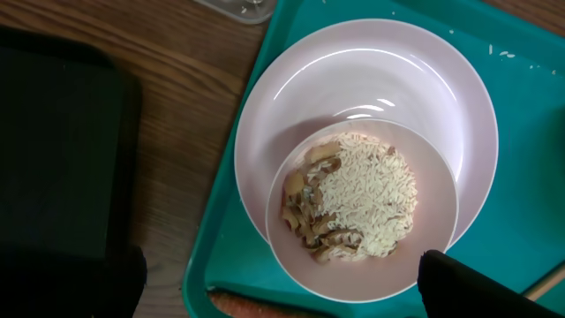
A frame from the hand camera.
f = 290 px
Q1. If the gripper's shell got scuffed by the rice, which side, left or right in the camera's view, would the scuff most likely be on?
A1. Right

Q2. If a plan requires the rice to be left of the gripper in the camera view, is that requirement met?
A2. No

